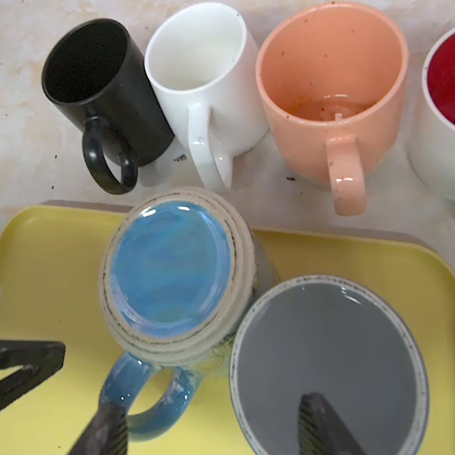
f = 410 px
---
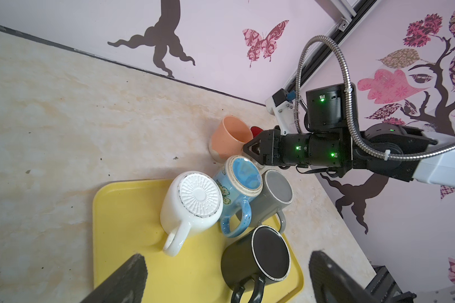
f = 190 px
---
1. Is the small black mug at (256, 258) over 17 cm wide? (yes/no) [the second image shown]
No.
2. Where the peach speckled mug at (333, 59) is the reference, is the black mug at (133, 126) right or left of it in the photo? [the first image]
Left.
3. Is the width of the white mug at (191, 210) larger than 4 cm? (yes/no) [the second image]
Yes.
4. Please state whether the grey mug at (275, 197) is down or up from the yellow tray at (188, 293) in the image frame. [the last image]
Up.
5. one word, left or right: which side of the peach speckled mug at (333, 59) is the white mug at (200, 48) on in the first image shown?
Left.
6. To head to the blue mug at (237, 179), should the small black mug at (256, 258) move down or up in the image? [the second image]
Up.
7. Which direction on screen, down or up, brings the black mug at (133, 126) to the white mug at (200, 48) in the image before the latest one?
Up.
